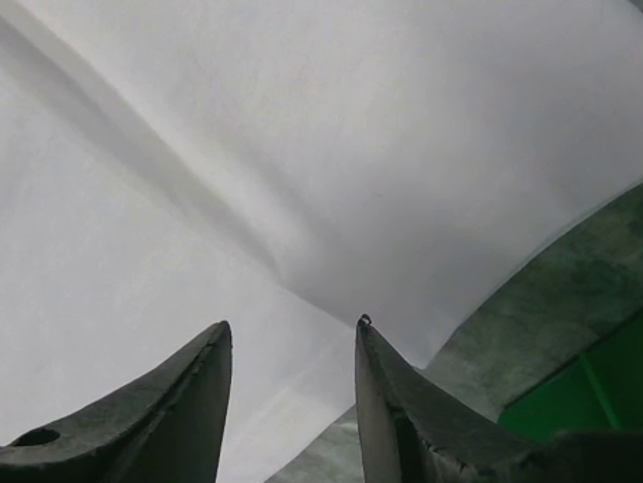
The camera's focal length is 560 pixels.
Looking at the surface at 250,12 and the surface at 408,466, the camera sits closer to the surface at 408,466.
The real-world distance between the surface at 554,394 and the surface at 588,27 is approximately 0.120 meters.
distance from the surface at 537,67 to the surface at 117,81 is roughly 0.115 meters
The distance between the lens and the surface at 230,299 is 0.196 meters.
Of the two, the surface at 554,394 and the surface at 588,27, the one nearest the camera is the surface at 588,27.
